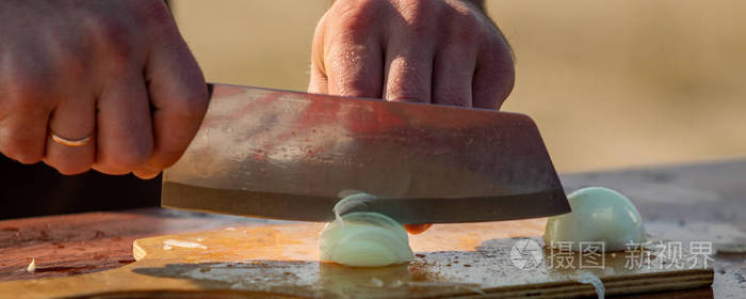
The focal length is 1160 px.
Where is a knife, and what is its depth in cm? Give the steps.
Location: (362, 158)
Endpoints: (164, 171), (554, 171)
Span in pixels = 554 - 164 = 390 px
True span ~ 18.0 cm
Distance from the camera = focal length * true span / span in pixels = 1160 * 18.0 / 390 = 53.5 cm
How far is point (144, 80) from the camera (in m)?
0.500
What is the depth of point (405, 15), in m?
0.621
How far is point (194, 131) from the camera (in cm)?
52.9
